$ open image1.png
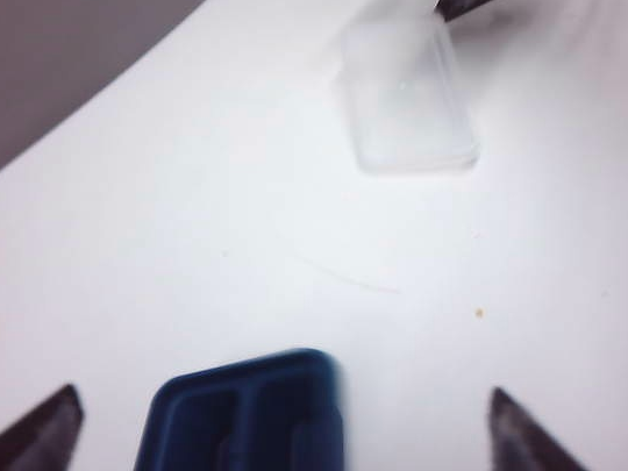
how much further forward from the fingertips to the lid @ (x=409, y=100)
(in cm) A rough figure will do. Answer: 26 centimetres
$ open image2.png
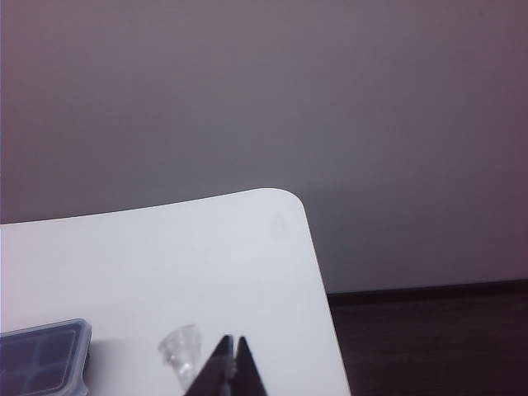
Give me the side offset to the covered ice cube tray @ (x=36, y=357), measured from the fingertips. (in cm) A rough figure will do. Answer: left by 17 centimetres
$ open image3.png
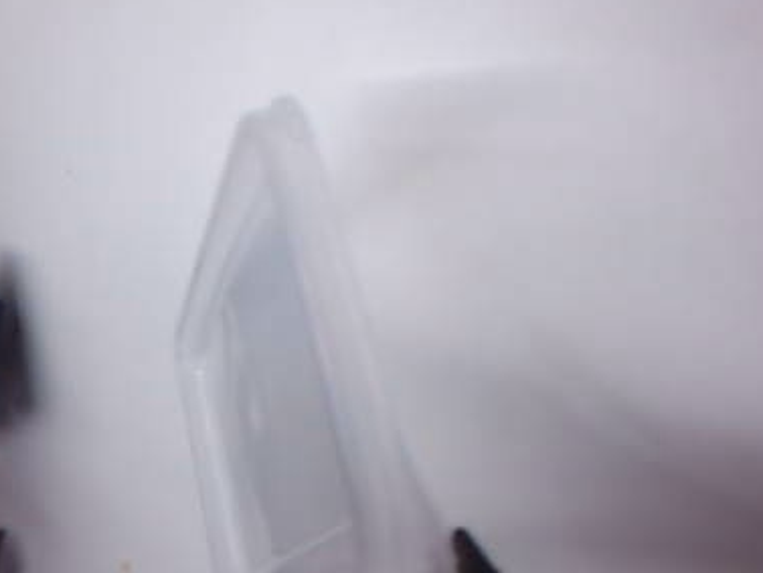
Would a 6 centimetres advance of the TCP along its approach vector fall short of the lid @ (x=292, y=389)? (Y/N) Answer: Y
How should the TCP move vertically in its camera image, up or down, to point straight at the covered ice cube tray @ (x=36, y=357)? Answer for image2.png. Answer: down
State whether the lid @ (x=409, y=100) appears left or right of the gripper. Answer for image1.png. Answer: right
